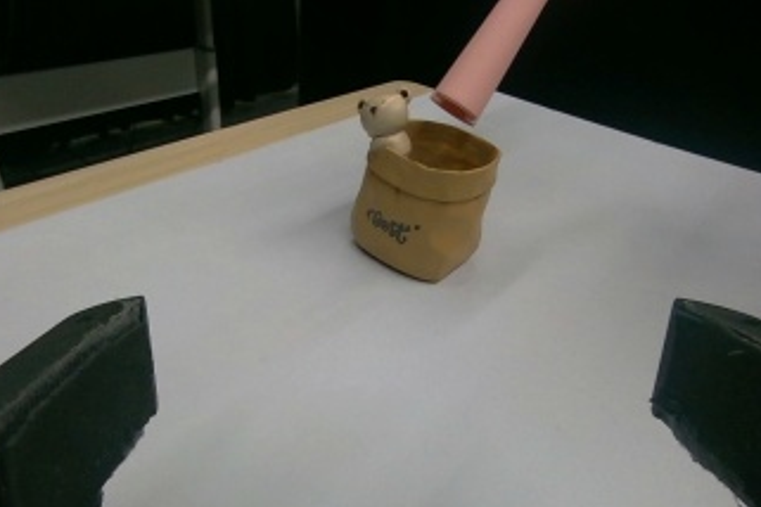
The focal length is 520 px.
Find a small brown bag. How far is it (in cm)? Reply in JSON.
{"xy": [425, 188], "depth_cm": 28.8}
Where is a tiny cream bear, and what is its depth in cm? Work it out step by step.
Position in the image: (385, 110)
Edge pixels: (384, 95), (384, 145)
Span in pixels = 145 - 95 = 50 px
Physical span ≈ 2.7 cm
Distance from the camera = focal length × physical span / span in pixels = 520 × 2.7 / 50 = 28.1 cm
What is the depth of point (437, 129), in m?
0.336
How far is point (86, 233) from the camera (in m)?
0.338
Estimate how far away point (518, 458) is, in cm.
23.0
